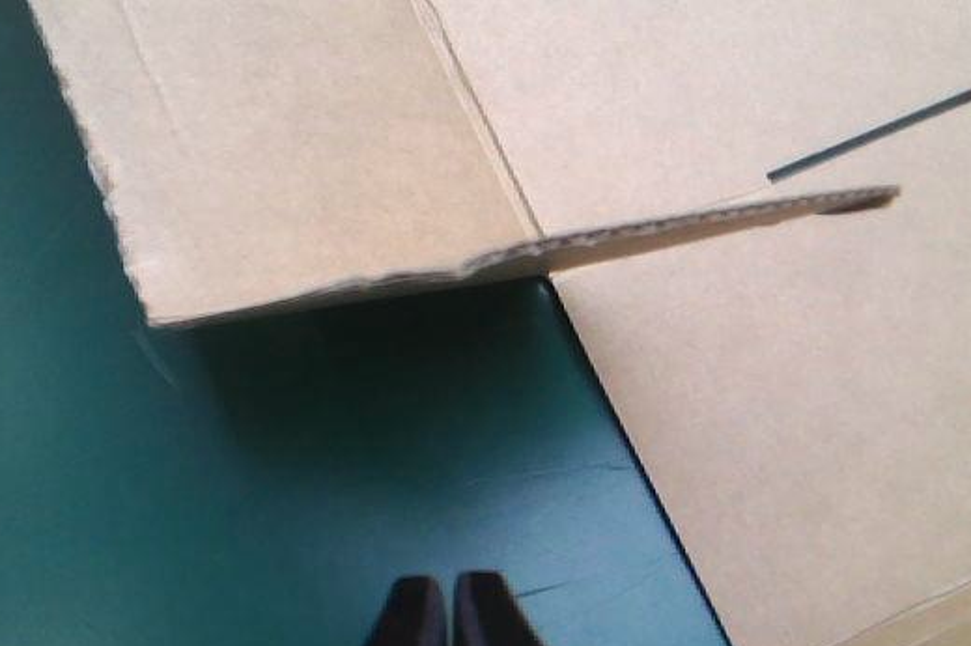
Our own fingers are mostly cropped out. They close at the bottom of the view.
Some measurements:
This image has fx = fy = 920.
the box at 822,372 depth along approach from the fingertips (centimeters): 9.9
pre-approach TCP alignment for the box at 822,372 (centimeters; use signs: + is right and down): 8.6, -0.3
